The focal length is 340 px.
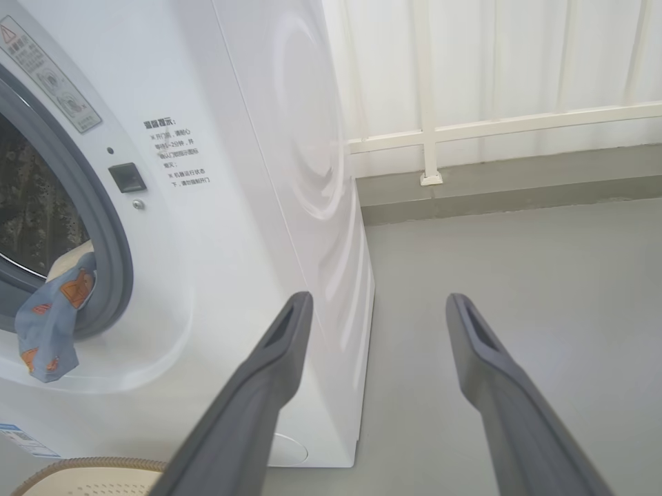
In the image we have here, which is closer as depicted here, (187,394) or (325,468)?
(187,394)

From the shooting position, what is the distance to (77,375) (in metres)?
0.436

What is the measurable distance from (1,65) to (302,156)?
23.3 cm

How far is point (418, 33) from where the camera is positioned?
83.1 cm

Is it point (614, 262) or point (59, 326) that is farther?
point (614, 262)

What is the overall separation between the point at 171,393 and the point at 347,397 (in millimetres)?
211

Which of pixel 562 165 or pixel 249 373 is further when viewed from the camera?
pixel 562 165

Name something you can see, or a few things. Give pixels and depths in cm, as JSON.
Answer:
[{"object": "grey seal", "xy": [115, 227], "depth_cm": 30.4}, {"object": "white railing", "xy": [548, 116], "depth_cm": 86.5}]

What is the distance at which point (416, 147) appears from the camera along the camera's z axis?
102.9 cm

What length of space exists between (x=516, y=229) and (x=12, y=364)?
39.26 inches

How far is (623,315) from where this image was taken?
548 millimetres

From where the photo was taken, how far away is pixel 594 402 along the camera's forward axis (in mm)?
444

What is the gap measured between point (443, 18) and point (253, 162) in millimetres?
863

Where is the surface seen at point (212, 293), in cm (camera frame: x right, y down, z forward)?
(-10.1, 3.9, 29.8)

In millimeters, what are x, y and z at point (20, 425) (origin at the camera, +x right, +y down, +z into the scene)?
(-462, 264, 522)

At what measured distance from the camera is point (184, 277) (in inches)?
12.13

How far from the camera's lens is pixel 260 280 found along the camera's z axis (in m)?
0.281

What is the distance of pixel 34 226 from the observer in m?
0.550
